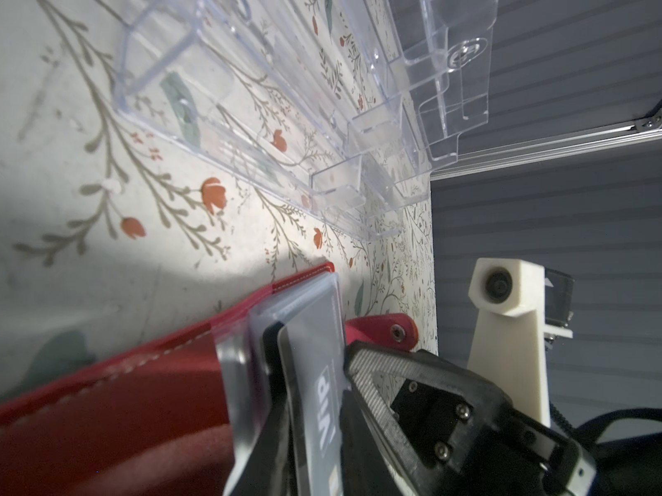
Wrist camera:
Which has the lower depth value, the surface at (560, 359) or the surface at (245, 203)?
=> the surface at (245, 203)
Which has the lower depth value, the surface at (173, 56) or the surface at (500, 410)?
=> the surface at (173, 56)
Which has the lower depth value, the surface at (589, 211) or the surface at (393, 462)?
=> the surface at (393, 462)
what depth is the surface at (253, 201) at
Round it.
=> about 12 centimeters
